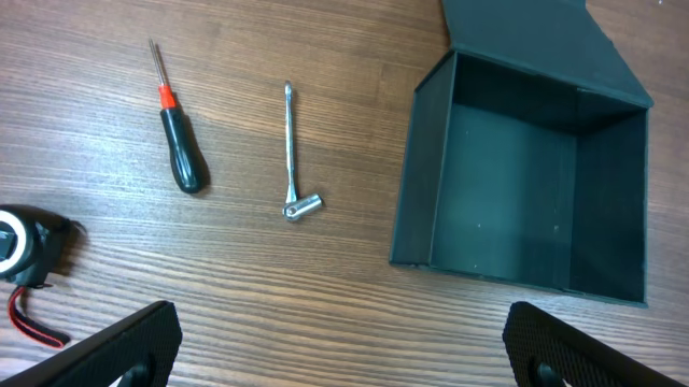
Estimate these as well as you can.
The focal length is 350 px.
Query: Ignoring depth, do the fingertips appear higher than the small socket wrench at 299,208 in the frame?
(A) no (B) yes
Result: (A) no
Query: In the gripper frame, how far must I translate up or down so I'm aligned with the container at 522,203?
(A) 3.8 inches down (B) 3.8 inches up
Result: (A) 3.8 inches down
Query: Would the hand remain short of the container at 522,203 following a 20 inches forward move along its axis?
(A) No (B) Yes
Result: (A) No
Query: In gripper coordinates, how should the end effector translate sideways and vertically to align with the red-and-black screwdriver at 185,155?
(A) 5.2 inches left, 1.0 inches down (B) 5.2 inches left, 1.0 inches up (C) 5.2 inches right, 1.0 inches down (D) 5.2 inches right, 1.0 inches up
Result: (A) 5.2 inches left, 1.0 inches down
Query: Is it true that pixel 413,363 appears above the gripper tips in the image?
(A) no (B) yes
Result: (A) no
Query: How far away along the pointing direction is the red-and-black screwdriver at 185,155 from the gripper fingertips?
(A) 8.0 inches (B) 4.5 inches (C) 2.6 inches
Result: (A) 8.0 inches
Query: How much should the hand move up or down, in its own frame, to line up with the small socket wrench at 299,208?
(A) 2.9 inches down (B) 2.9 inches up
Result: (A) 2.9 inches down
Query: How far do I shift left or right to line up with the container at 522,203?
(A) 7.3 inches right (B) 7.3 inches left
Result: (A) 7.3 inches right
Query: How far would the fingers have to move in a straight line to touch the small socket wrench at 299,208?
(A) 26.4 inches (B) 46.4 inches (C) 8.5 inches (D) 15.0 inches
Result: (C) 8.5 inches
